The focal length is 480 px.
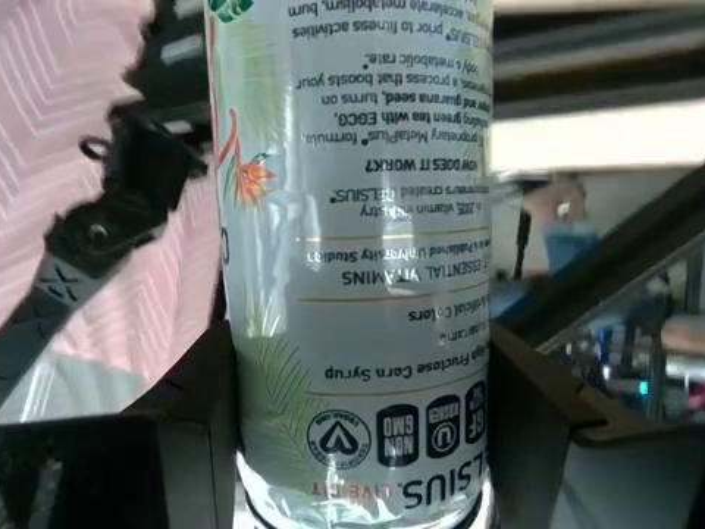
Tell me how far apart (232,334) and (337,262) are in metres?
0.029

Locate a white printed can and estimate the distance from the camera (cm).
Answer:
(350, 221), 7.9 cm

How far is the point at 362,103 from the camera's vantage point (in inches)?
3.06

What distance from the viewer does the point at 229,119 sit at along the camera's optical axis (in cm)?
8.5

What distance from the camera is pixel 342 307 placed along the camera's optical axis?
80 mm

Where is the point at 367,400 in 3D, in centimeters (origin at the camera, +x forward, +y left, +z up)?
(8.1, -0.2, -2.3)

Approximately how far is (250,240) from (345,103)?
1.13 inches

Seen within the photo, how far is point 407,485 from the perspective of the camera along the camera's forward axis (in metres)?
0.084

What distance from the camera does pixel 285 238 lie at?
0.081 meters

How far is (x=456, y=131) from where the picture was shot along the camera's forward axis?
8.3 centimetres

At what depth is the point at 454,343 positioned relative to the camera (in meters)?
0.086

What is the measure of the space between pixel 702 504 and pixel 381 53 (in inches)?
2.87

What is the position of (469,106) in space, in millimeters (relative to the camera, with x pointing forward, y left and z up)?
(86, -21, 28)

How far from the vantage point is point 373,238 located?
0.079 metres

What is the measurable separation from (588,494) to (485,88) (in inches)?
2.76
